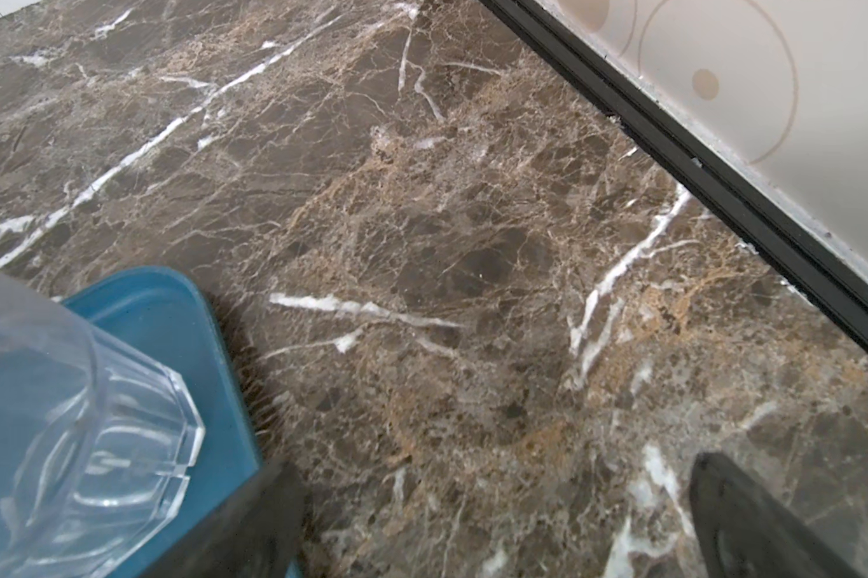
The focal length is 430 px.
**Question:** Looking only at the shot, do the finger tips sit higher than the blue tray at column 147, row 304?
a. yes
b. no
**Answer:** b

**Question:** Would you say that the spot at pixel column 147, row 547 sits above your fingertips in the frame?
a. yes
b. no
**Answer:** b

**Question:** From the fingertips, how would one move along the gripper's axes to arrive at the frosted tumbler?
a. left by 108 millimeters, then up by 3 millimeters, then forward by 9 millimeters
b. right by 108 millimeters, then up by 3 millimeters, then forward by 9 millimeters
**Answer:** a

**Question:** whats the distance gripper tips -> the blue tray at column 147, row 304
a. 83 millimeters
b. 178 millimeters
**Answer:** b

